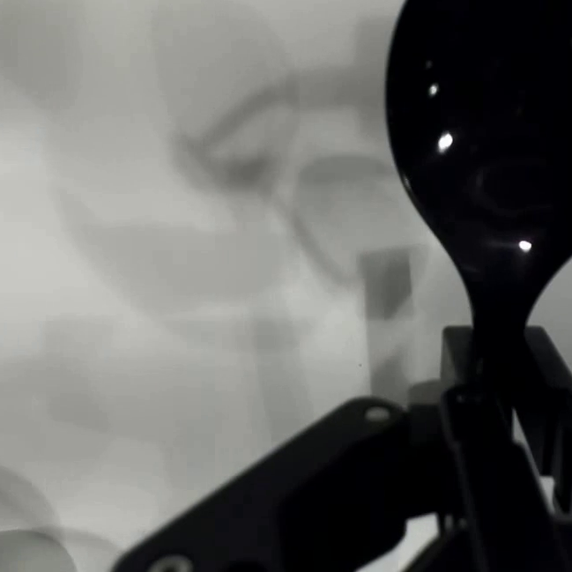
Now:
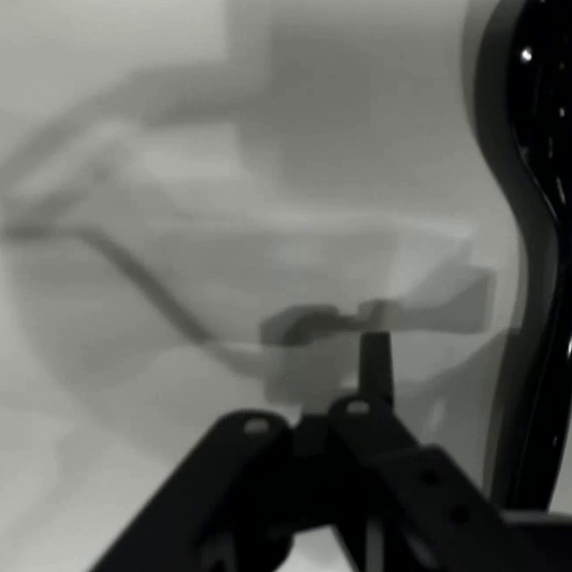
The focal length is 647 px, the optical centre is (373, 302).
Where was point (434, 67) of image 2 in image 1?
[395, 207]
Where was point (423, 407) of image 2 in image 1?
hidden
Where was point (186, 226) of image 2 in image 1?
[266, 332]
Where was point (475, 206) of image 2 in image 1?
[443, 282]
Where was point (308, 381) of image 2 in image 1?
hidden
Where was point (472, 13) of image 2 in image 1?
hidden
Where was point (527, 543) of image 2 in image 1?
on the gripper
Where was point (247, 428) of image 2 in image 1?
on the gripper
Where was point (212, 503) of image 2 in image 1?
on the gripper
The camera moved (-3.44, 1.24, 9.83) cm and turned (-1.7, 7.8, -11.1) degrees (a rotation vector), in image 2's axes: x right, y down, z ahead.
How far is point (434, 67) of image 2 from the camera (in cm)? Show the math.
Same point in image 1: (395, 207)
Lens distortion: small
With the camera's turn undone = (395, 207) rotated by (1.7, -7.8, 11.1) degrees = (327, 185)
Disparity in y = 185 - 67 = 118 px
Pixels from centre = 185 - 302 = -117 px
Depth = (focal length * move down - pixels from centre * move ahead) / disparity = (647 * 1.24 - (-117) * 9.83) / 118 = (802.28 - (-1150.11)) / 118 = 1952.39 / 118 = 16.5 cm
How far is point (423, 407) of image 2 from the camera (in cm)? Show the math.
Same point in image 1: hidden, so can't triangulate
Depth ≈ 20.7 cm
